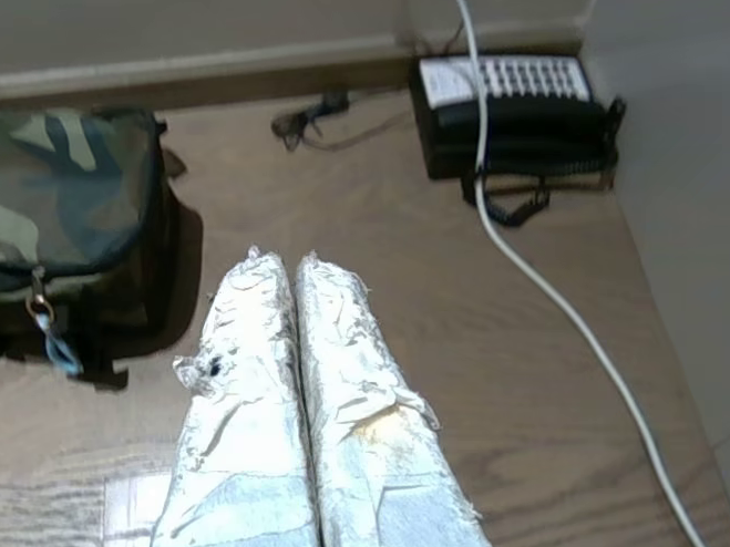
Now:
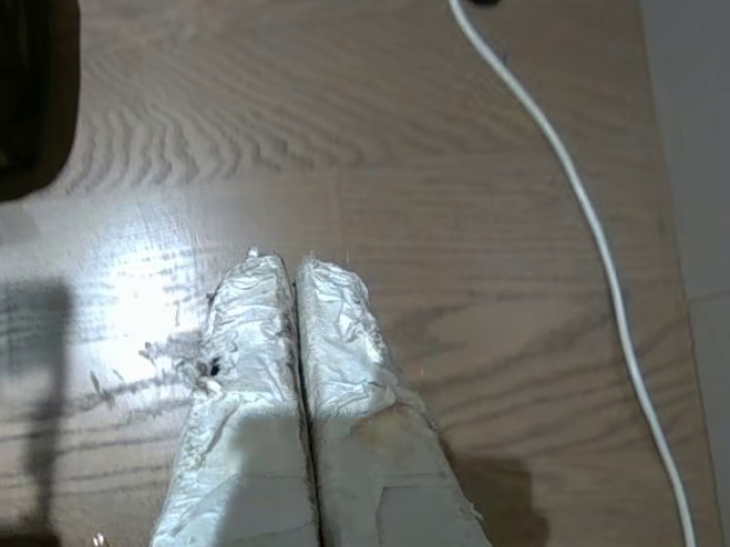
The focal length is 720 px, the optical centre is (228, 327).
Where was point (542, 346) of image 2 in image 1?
[590, 482]
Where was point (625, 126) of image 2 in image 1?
[633, 312]
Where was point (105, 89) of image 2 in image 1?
[220, 278]
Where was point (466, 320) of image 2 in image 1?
[522, 460]
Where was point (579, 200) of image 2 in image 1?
[605, 366]
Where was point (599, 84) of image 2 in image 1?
[607, 282]
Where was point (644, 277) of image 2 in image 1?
[669, 427]
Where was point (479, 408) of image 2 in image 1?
[541, 535]
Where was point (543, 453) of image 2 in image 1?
out of view
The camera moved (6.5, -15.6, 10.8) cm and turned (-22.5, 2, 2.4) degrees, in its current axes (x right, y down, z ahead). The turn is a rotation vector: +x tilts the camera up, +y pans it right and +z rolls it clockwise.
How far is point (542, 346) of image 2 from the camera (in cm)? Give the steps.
In image 1: (590, 482)
Lens distortion: small
Corrected for the turn = (590, 482) rotated by (22.5, -2, -2.4) degrees = (558, 181)
Shift in y = 181 - 346 = -165 px
Pixels from centre = 181 - 327 = -146 px
Depth = (focal length * move down - pixels from centre * move ahead) / shift = (720 * (-15.6) - (-146) * 10.8) / (-165) = (-11232 - (-1576.8)) / (-165) = -9655.2 / (-165) = 58.5 cm
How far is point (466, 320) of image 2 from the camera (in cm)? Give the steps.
In image 1: (522, 460)
Lens distortion: small
Corrected for the turn = (522, 460) rotated by (22.5, -2, -2.4) degrees = (495, 162)
Shift in y = 162 - 320 = -158 px
Pixels from centre = 162 - 327 = -165 px
Depth = (focal length * move down - pixels from centre * move ahead) / shift = (720 * (-15.6) - (-165) * 10.8) / (-158) = (-11232 - (-1782)) / (-158) = -9450 / (-158) = 59.8 cm
